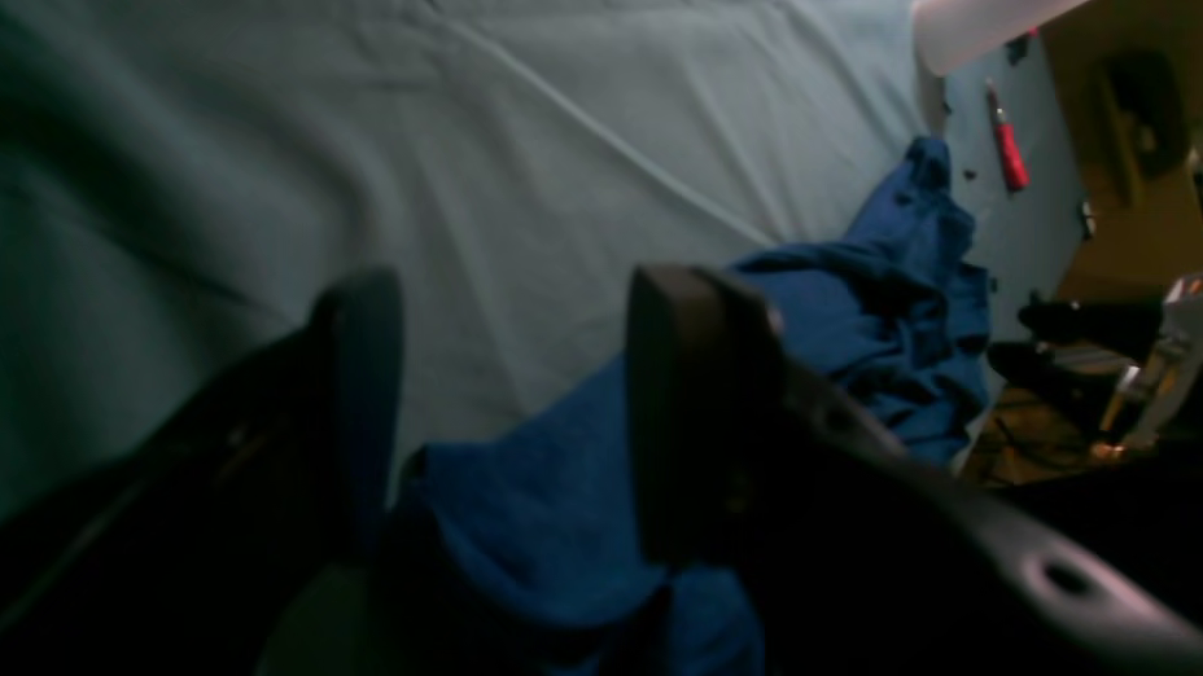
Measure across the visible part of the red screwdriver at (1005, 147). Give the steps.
Physical span ≈ 12.6 cm
Edge pixels: (986, 89), (1020, 189)
Span in the image = √((1020 - 986)² + (189 - 89)²) = 106 px
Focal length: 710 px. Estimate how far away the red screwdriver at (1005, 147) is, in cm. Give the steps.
Depth = focal length × physical span / span in the image = 710 × 12.6 / 106 = 84.4 cm
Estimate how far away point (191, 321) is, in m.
0.213
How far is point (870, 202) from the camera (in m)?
0.549
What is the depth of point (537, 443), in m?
0.280
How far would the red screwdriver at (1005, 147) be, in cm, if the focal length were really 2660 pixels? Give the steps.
Depth = focal length × physical span / span in the image = 2660 × 12.6 / 106 = 316.2 cm
